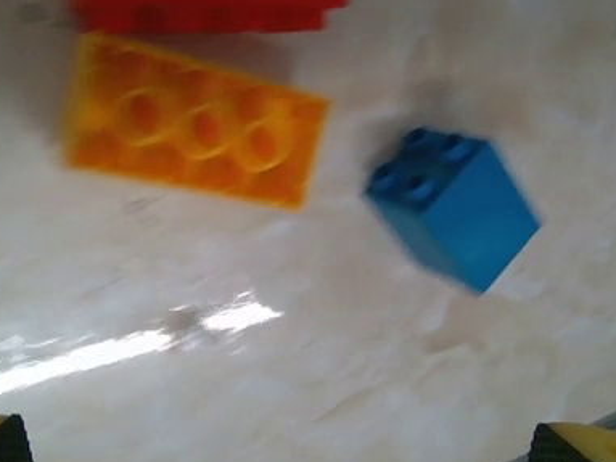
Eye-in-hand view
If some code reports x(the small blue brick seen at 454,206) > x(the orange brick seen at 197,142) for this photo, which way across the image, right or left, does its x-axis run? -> right
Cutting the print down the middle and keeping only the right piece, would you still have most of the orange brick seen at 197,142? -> no
